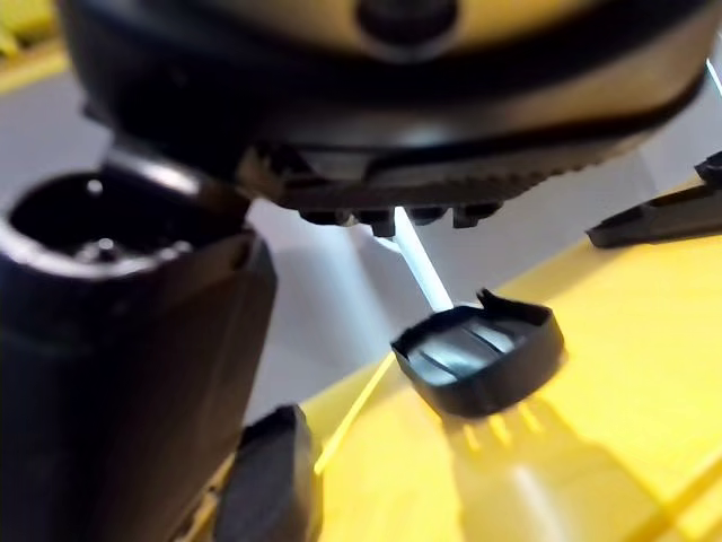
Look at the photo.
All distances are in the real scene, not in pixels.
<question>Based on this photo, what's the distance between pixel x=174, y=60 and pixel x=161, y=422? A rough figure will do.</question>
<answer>0.05 meters</answer>
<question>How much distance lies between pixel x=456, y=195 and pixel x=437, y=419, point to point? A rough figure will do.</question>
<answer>0.21 meters</answer>
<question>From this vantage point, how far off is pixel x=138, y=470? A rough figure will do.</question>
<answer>0.05 meters</answer>
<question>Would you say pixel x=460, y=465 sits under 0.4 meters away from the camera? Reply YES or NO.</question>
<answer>YES</answer>
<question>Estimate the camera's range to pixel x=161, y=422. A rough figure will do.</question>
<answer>0.06 meters</answer>
